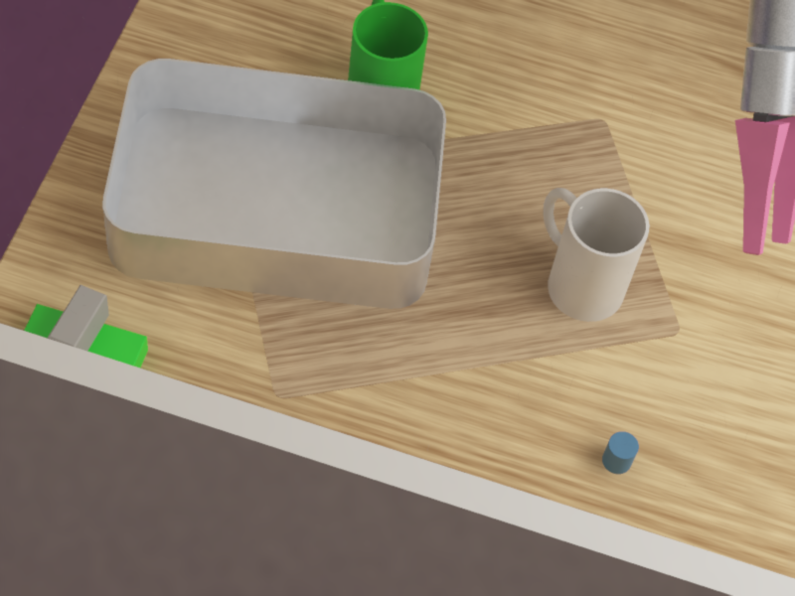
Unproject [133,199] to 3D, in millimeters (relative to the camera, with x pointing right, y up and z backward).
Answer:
(-251, 94, -1616)

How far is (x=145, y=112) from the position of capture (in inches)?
65.61

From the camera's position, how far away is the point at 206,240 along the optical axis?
1511mm

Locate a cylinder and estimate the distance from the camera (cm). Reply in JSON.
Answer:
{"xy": [620, 452], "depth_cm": 148.7}

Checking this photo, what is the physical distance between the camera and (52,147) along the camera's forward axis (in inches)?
107.79

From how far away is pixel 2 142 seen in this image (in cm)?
273.5

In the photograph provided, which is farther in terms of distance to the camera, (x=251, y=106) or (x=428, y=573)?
(x=251, y=106)

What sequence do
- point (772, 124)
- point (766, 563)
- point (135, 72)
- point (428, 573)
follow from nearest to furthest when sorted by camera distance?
point (428, 573), point (772, 124), point (766, 563), point (135, 72)

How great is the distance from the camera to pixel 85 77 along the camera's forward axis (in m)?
2.82

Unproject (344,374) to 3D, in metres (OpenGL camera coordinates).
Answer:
(-0.048, -0.070, -1.540)

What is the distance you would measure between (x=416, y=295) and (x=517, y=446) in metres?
0.17

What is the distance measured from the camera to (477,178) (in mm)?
1666

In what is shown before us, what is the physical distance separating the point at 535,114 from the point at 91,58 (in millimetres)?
1316

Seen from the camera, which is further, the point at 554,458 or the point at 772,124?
the point at 554,458

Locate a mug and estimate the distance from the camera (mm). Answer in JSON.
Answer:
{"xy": [585, 269], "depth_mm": 1521}

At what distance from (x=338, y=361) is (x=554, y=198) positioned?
0.814ft

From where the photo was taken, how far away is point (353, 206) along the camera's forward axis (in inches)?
64.29

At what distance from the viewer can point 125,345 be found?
150.7cm

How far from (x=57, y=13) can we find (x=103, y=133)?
129.9 centimetres
